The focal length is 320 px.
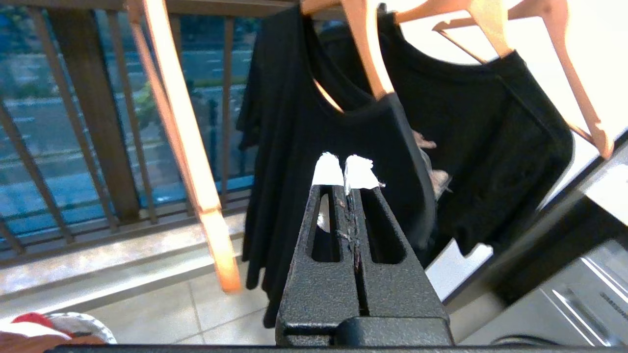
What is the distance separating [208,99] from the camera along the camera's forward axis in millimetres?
938

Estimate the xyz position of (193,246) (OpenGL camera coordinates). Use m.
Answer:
(-0.471, -0.255, -1.200)

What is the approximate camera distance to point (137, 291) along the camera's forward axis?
4.127 feet

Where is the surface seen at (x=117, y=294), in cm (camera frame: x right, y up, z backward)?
(-77.4, -44.5, -121.3)

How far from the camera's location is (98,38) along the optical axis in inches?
27.91

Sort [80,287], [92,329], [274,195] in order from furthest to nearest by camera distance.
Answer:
1. [80,287]
2. [92,329]
3. [274,195]

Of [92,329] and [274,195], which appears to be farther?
[92,329]

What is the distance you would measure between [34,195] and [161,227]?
15.29 inches

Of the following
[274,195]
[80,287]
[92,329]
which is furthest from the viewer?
[80,287]

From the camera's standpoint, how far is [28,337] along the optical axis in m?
0.77

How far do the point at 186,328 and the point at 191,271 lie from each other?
0.734 ft

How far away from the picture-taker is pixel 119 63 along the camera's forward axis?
751 millimetres

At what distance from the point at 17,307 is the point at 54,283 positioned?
17.2cm

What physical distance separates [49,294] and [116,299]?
0.22m

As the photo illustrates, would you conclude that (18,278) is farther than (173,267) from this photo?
No

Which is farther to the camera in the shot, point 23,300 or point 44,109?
point 23,300

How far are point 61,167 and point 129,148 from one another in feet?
0.60

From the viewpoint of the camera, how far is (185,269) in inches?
51.85

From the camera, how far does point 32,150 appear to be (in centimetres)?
82.0

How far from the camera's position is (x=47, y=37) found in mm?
657

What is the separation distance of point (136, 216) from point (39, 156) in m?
0.38

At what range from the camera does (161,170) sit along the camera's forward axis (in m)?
1.06

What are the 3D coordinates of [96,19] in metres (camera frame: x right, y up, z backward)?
(-0.486, 0.355, -0.685)
